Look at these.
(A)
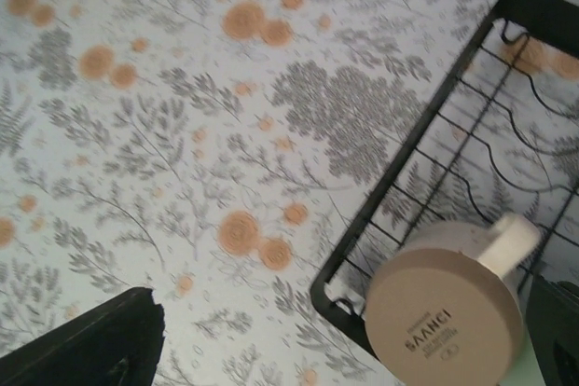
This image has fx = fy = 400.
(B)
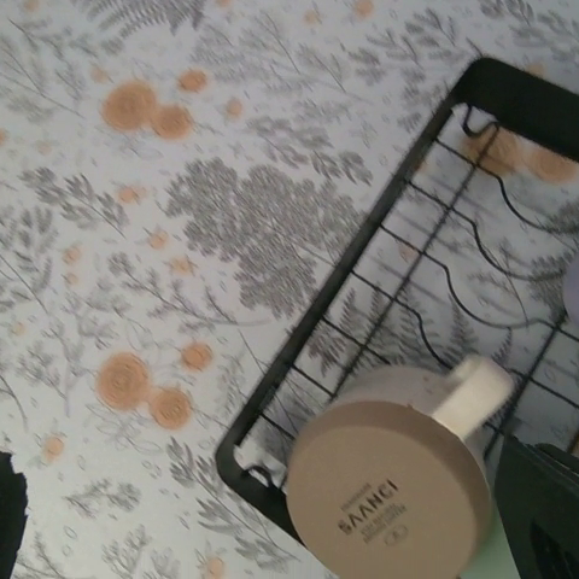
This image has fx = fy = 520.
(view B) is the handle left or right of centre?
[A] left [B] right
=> B
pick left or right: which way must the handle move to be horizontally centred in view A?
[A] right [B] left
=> B
